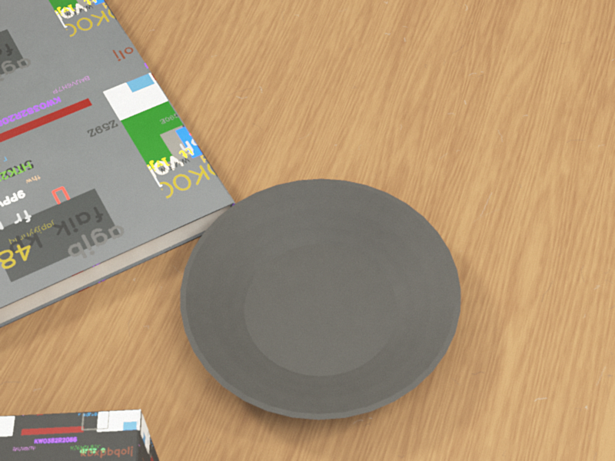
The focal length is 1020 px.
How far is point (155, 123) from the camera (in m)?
0.611
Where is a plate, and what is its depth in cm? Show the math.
Position in the image: (320, 299)
Endpoints: (181, 298), (460, 298)
Size in the image = 460 - 181 = 279 px
True size ≈ 14.6 cm
Distance = focal length × true size / size in the image = 1020 × 14.6 / 279 = 53.4 cm
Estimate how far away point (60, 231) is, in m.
0.567
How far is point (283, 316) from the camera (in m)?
0.549
